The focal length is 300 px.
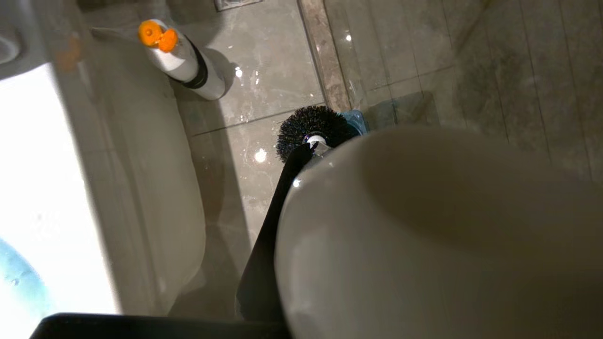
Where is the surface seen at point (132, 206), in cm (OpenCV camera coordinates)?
(-16.9, 3.6, 29.9)

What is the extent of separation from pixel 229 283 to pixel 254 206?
181 millimetres

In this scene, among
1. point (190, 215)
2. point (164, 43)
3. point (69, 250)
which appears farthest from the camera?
point (190, 215)

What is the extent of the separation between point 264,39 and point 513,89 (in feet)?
1.801

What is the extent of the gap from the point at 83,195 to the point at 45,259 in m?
0.063

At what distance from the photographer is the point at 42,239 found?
0.824 ft

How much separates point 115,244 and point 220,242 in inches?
16.20

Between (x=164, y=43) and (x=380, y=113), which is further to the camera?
(x=380, y=113)

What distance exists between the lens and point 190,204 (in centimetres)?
60.4

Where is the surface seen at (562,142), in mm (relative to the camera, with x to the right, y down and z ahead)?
(578, -62, 669)

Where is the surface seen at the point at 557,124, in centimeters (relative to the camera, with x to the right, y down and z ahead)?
(56.4, -10.2, 66.7)

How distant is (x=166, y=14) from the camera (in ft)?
2.060

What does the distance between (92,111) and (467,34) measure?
27.58 inches

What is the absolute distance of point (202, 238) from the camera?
0.648 meters

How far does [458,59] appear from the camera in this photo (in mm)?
647

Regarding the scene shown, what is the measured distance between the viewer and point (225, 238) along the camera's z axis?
664 mm

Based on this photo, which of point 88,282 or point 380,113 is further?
point 380,113

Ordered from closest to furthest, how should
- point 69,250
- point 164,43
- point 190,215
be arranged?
point 69,250
point 164,43
point 190,215

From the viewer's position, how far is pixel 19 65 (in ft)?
0.741

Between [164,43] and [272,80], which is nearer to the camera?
[164,43]

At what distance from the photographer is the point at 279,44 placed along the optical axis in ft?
2.103

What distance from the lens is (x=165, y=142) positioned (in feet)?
1.801

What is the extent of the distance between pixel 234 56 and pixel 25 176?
1.543 feet
